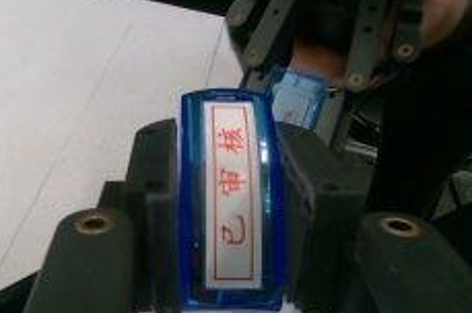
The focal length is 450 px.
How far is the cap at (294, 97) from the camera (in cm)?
16.6
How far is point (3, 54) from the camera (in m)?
0.402
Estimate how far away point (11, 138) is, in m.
0.334
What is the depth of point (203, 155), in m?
0.099
